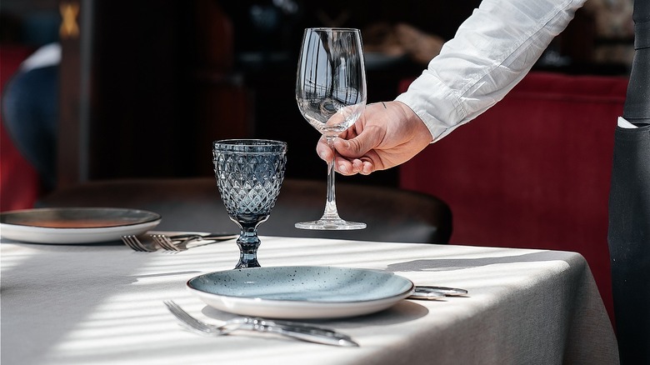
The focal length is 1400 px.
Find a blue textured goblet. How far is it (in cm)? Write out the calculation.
Position in the image: (249, 186)
Edge pixels: (247, 266), (249, 139)
Size in the image = sqrt((249 - 247)^2 + (266 - 139)^2) = 127 px
Actual size: about 15.1 cm
Distance = focal length * actual size / size in the image = 1400 * 15.1 / 127 = 166.5 cm
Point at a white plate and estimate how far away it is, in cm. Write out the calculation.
Position in the image: (300, 291)
Edge pixels: (190, 291), (412, 291)
Size in the image = 412 - 190 = 222 px
Actual size: about 23.7 cm
Distance = focal length * actual size / size in the image = 1400 * 23.7 / 222 = 149.5 cm
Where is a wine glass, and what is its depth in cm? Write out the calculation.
Position in the image: (331, 97)
Edge pixels: (329, 227), (331, 27)
Size in the image = sqrt((331 - 329)^2 + (227 - 27)^2) = 200 px
Actual size: about 24.7 cm
Distance = focal length * actual size / size in the image = 1400 * 24.7 / 200 = 172.9 cm
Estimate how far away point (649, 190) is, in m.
1.89
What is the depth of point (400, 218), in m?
2.22
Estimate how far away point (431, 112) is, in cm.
205.4
